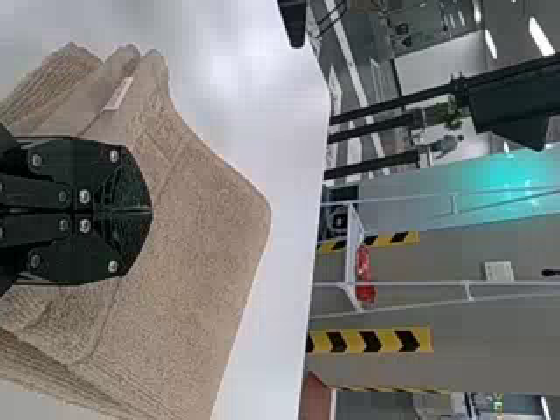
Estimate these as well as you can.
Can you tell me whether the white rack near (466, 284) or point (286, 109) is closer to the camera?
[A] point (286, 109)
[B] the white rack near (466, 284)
[A]
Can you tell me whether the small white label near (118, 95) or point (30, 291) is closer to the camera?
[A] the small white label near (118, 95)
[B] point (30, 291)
[B]
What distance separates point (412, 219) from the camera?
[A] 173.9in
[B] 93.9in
[B]
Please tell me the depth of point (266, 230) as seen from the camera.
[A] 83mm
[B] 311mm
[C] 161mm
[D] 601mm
[B]
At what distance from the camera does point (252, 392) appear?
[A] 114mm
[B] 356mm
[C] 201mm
[B]
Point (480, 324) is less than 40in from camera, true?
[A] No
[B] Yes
[A]
